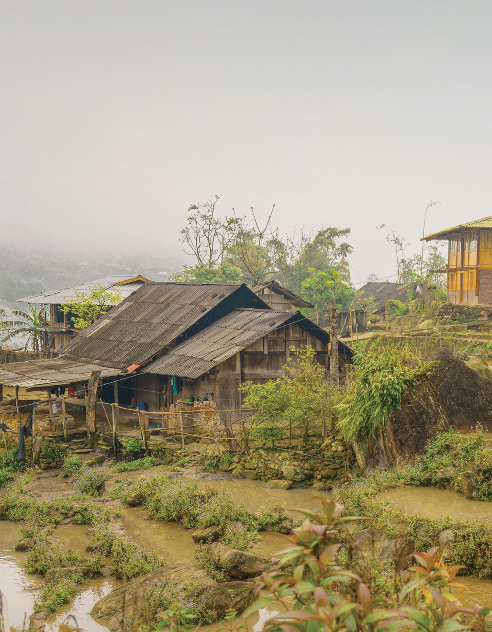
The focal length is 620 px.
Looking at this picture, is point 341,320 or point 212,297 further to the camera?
point 341,320

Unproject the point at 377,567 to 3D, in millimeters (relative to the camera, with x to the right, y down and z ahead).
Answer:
(1710, 3255, 8092)

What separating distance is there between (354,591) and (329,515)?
792 millimetres

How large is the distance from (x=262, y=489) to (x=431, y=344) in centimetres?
1433

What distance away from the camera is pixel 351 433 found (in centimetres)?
1530

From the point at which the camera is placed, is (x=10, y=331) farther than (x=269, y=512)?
Yes

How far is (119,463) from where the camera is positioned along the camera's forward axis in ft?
61.0

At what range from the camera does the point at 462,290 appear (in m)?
34.2

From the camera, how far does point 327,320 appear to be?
1792 inches

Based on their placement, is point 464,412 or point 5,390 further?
point 5,390

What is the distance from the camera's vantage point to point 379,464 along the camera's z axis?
1474cm

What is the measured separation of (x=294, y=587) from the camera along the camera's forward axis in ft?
12.3

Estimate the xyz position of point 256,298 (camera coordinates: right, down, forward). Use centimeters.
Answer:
(46, -76, 2643)

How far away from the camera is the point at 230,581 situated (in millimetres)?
9815

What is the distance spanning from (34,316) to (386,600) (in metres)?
39.8

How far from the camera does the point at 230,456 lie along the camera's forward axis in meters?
17.6

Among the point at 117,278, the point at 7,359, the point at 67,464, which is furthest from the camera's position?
the point at 117,278

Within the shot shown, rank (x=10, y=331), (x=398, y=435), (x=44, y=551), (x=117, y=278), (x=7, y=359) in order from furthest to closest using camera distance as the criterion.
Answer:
(x=117, y=278), (x=10, y=331), (x=7, y=359), (x=398, y=435), (x=44, y=551)

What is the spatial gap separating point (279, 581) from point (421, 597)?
1.77 m

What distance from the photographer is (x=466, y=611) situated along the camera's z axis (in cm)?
370

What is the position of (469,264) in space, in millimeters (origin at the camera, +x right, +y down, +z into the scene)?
(12202, -2827, 33684)

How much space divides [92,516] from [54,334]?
1262 inches

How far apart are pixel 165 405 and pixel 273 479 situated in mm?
7431
